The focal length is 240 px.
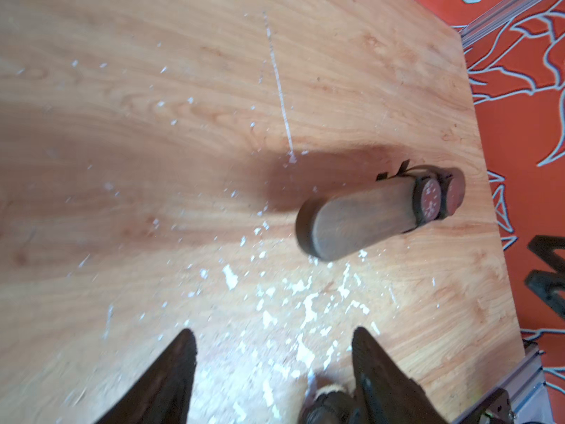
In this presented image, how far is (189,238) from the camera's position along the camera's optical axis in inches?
6.50

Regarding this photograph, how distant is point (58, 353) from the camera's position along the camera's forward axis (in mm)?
125

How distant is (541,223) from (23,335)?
2.565ft

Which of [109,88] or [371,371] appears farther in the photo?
[109,88]

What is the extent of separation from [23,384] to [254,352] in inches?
5.23

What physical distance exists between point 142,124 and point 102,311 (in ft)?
0.365

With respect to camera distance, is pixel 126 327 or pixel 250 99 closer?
pixel 126 327

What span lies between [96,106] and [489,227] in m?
0.608

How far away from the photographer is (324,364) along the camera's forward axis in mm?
227

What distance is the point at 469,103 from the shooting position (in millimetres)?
446

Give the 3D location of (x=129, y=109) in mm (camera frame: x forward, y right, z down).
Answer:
(147, -99, -63)

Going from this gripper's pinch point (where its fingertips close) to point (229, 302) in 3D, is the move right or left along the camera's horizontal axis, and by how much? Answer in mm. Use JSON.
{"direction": "left", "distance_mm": 36}

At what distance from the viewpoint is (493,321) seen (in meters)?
0.456

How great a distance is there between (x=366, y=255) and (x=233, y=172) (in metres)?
0.172

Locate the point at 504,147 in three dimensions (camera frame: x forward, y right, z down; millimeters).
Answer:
(543, 489, -133)

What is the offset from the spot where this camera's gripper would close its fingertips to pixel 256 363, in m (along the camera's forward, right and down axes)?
(0.093, -0.017, 0.063)

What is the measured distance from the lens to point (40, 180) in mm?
123

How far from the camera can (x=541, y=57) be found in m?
0.483

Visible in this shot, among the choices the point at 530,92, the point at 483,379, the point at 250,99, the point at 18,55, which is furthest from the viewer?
the point at 530,92

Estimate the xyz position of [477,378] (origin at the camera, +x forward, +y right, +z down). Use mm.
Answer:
(402, 311, 250)

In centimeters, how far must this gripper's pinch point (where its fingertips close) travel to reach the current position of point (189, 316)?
9.2

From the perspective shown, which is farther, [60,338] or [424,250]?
[424,250]

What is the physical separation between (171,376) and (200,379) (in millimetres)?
106

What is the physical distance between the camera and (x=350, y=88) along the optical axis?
268 mm

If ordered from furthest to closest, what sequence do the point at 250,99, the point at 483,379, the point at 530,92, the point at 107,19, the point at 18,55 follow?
the point at 530,92 → the point at 483,379 → the point at 250,99 → the point at 107,19 → the point at 18,55

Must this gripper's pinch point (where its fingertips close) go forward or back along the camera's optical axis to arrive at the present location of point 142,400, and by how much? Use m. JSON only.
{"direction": "back", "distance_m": 0.034}

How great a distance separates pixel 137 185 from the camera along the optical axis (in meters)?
0.149
